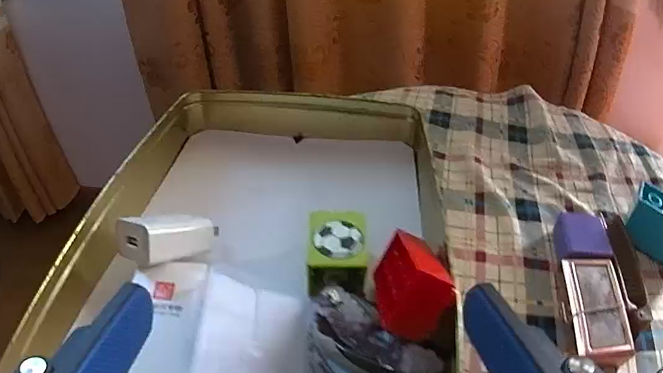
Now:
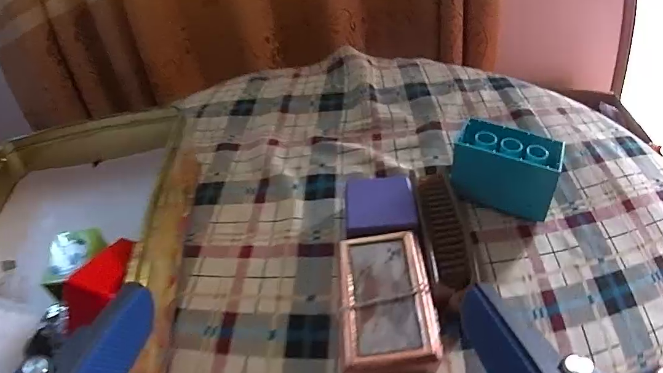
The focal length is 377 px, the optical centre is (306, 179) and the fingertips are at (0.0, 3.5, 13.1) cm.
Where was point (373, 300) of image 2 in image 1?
[595, 308]
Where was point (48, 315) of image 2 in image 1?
[331, 300]
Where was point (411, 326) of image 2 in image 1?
[619, 330]
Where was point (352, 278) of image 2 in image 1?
[579, 290]
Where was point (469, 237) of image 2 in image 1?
[639, 272]
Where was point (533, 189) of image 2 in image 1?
out of view
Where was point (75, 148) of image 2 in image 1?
[280, 118]
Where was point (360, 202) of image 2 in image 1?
[574, 231]
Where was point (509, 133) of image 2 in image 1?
out of view
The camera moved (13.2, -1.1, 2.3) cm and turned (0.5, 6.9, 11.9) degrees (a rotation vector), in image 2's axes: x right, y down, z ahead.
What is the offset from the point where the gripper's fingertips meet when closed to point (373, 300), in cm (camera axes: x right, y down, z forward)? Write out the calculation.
Same point in image 1: (595, 308)
Lens distortion: too large to triangulate
Depth by eye ≈ 16.0 cm
Right of the camera ≈ 3.0 cm
Down from the camera ≈ 5.4 cm
Offset = (right, down, depth) - fingertips = (3.0, 5.4, 16.0) - (0.0, 3.5, 13.1) = (3.0, 1.9, 2.9) cm
Between the fingers? no
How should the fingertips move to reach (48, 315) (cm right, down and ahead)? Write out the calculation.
Same point in image 1: (331, 300)
Lens distortion: too large to triangulate
Depth by eye ≈ 14.9 cm
Right of the camera ≈ -13.1 cm
Down from the camera ≈ 6.9 cm
Offset = (right, down, depth) - fingertips = (-13.1, 6.9, 14.9) - (0.0, 3.5, 13.1) = (-13.1, 3.4, 1.8) cm
Between the fingers? no
